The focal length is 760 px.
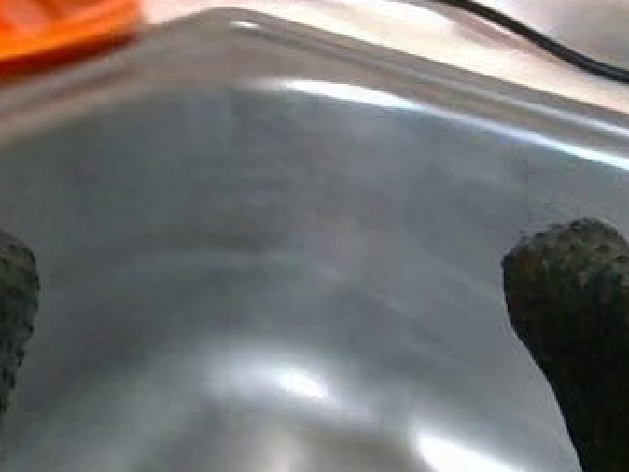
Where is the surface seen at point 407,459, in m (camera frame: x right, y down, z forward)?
(0.041, 0.101, 0.350)

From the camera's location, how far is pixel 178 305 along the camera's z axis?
0.321 m

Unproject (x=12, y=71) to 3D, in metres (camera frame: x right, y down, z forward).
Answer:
(-0.113, -0.061, 0.262)

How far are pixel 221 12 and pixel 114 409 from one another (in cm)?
19.1

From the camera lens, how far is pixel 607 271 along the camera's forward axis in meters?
0.087

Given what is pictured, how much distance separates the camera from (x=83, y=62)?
282 mm

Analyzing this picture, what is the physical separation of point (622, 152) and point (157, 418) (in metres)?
0.221

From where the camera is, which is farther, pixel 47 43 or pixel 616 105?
pixel 616 105

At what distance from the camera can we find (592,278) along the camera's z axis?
88 millimetres

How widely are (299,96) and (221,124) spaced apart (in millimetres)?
34

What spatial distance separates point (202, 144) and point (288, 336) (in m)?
0.101

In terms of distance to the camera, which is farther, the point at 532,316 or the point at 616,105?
the point at 616,105

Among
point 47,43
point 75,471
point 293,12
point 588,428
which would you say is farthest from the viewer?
point 293,12

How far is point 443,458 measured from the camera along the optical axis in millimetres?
349

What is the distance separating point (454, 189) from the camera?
0.303 metres

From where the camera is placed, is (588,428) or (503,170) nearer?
(588,428)

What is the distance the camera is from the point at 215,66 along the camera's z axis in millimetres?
304

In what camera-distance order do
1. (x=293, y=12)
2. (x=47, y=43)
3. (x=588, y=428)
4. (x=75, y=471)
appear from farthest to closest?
(x=293, y=12), (x=75, y=471), (x=47, y=43), (x=588, y=428)

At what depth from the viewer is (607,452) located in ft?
0.286

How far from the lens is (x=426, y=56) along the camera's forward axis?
13.48 inches

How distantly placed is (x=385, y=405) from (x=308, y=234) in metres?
0.090

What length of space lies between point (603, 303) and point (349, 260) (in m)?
0.243

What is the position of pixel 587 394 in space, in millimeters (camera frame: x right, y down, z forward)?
(31, 18, 90)
